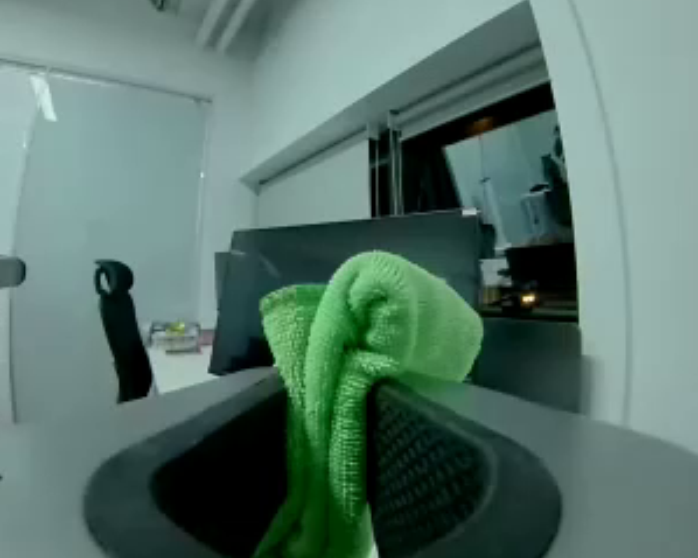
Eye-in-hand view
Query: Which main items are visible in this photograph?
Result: The photograph shows a green cloth, dark monitor-like panels, a black chair, a white desk surface and a window.
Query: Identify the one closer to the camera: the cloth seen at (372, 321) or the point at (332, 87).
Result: the cloth seen at (372, 321)
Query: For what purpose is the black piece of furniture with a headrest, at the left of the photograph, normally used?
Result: It is normally used for sitting, typically while working at a desk.
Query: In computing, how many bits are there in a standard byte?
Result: Eight bits
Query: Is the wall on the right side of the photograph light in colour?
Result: Yes, the wall on the right side is light in colour.
